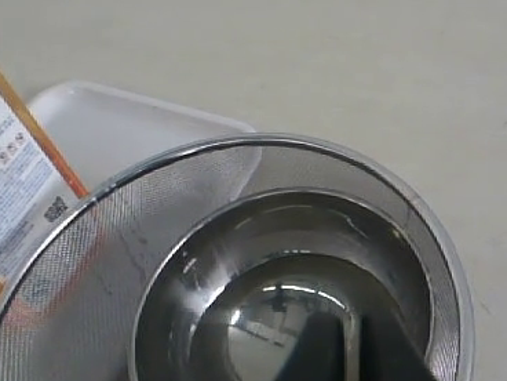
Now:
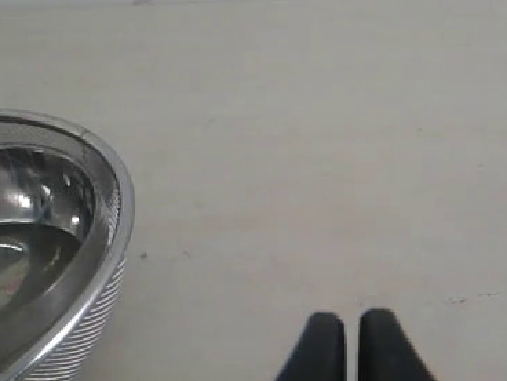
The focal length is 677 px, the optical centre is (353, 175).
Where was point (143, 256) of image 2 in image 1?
hidden
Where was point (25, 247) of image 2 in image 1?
[347, 304]
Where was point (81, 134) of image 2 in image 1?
[410, 197]
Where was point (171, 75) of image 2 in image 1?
[463, 47]
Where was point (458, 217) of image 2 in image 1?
out of view
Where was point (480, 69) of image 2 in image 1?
out of view
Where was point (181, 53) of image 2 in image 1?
[473, 14]
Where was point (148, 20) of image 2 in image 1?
out of view
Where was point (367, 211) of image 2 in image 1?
out of view
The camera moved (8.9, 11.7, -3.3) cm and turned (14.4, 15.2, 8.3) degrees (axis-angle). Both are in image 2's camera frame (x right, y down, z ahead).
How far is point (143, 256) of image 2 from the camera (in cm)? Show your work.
In image 1: hidden, so can't triangulate
Depth ≈ 38.7 cm
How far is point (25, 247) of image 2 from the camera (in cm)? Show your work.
In image 1: (347, 304)
Lens distortion: small
Without the rotation = (347, 304) rotated by (-14.4, -15.2, -8.3) degrees = (189, 516)
Shift in y = 516 - 247 = 269 px
Pixels from centre = 516 - 175 = 341 px
Depth = (focal length × move down - pixels from centre × move ahead) / shift = (677 × 11.7 - 341 × (-3.3)) / 269 = (7920.9 - (-1125.3)) / 269 = 9046.2 / 269 = 33.6 cm
